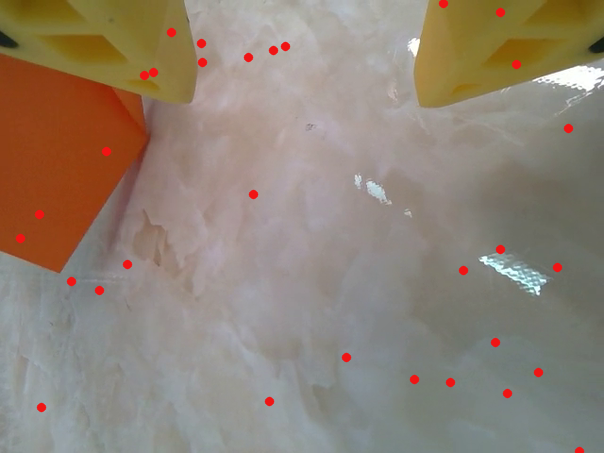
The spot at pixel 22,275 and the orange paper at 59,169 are 216 mm apart.
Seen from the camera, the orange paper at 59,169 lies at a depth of 208 mm.
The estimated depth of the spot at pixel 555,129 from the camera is 108 mm.
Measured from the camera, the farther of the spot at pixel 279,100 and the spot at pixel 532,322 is the spot at pixel 279,100.
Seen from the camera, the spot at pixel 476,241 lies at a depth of 114 mm.
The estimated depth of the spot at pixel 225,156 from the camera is 199 mm.
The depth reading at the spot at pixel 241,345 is 163 mm.
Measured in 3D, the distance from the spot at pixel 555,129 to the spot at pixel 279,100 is 119 mm.
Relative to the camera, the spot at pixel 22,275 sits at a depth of 355 mm.
